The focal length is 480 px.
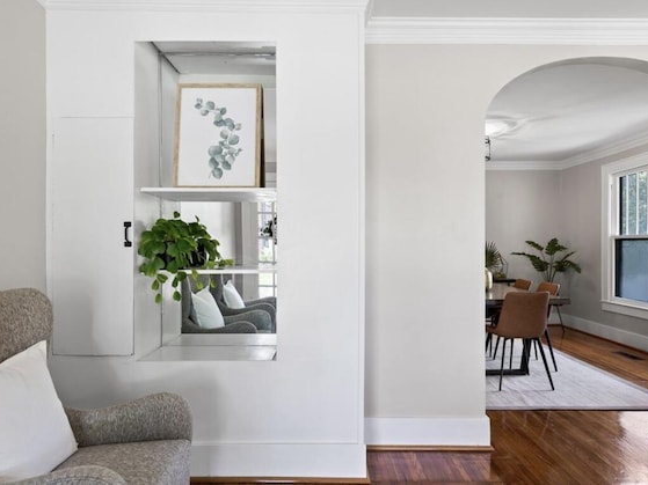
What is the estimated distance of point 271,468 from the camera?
240 centimetres

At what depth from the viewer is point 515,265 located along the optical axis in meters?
7.22

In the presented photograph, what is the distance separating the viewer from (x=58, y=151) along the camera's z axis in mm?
2399

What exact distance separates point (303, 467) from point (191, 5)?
2.37 meters

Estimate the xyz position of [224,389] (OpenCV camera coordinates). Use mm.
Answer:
(-498, 736, 2407)

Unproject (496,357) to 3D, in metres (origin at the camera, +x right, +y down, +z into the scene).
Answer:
(1.83, 1.21, 5.05)

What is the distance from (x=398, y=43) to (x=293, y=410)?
7.00 ft

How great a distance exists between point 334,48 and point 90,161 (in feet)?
4.39

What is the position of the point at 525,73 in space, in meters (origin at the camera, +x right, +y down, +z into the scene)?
(1.19, -1.00, 2.83)

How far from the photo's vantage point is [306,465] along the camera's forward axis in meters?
2.40

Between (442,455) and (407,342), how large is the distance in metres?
0.65

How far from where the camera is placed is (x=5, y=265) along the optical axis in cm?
209

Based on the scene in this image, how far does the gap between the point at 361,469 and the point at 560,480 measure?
101 cm

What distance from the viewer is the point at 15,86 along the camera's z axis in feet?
7.08

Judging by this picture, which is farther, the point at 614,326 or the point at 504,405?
the point at 614,326

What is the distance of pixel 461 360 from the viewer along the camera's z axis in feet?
9.22

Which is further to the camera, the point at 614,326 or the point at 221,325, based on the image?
the point at 614,326

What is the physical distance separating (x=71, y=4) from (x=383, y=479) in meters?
2.85

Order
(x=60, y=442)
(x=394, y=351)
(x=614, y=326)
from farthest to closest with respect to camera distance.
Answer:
1. (x=614, y=326)
2. (x=394, y=351)
3. (x=60, y=442)

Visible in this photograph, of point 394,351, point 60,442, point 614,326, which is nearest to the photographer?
point 60,442

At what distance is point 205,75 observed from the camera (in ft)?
9.27

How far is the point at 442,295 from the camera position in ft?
9.25

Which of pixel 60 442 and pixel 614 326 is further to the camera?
pixel 614 326
